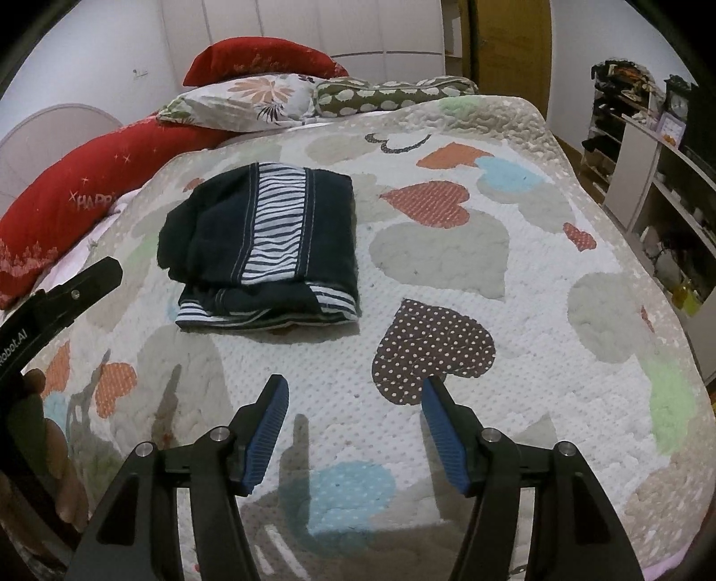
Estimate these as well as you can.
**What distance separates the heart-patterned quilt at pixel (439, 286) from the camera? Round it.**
19cm

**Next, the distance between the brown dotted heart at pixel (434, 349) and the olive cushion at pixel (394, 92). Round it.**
65cm

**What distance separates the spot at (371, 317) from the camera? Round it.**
18cm

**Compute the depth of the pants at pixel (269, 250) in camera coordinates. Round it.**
18cm

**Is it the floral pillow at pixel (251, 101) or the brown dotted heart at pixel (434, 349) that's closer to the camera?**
the brown dotted heart

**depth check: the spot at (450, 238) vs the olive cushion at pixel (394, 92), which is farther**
the olive cushion at pixel (394, 92)

